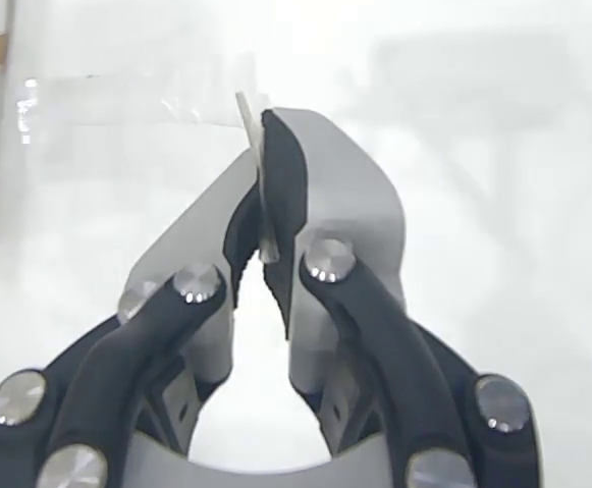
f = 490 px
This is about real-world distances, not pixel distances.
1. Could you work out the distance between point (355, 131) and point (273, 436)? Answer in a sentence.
The real-world distance between point (355, 131) and point (273, 436) is approximately 0.187 meters.
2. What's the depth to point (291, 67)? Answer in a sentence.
The z-distance from the camera to point (291, 67) is 0.201 meters.
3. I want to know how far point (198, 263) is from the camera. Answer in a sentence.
Measured from the camera, point (198, 263) is 0.089 meters away.
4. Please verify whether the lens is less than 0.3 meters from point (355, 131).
yes
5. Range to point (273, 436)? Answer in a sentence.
The range from the camera to point (273, 436) is 0.300 meters.
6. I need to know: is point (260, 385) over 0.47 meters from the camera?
no
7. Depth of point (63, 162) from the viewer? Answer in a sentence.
The camera is separated from point (63, 162) by 0.258 meters.
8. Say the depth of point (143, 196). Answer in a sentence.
Looking through the camera, point (143, 196) is about 0.253 meters away.
